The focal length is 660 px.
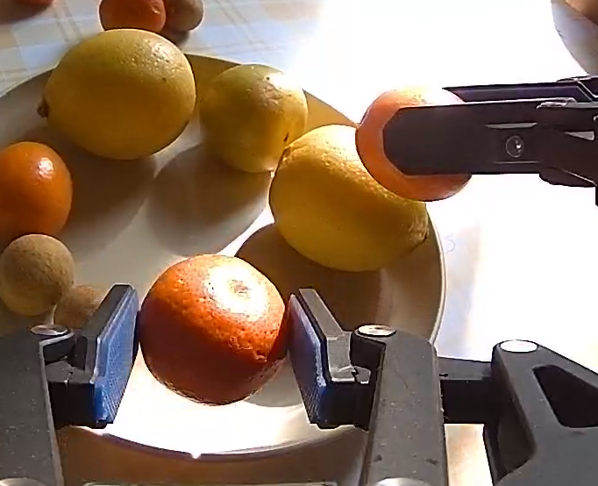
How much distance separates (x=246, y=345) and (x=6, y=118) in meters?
0.171

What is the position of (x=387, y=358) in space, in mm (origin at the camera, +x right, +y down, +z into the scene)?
(14, 19, 104)

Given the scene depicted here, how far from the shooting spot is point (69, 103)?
24.0 centimetres

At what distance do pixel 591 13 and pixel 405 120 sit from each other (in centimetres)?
56.0

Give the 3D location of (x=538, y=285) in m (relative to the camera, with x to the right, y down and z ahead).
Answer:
(0.118, 0.024, 0.310)

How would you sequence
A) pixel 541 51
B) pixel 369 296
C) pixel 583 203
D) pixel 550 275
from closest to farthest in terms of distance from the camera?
pixel 369 296 → pixel 550 275 → pixel 583 203 → pixel 541 51

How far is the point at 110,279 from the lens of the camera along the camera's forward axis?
237mm

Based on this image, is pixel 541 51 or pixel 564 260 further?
pixel 541 51

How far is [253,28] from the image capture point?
15.10 inches

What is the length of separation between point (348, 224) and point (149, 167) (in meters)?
0.094

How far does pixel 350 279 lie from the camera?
0.262 metres

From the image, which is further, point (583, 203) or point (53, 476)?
point (583, 203)

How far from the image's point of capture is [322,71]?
0.374m

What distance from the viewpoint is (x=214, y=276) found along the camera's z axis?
141 millimetres

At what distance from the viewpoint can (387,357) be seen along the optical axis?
0.104 metres

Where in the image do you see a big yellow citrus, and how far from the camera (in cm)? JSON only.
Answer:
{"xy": [122, 93], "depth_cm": 24.1}

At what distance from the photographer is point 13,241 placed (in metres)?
0.206

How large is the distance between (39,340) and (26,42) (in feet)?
0.872

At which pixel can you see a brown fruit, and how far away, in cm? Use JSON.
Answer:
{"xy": [183, 10], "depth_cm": 34.4}
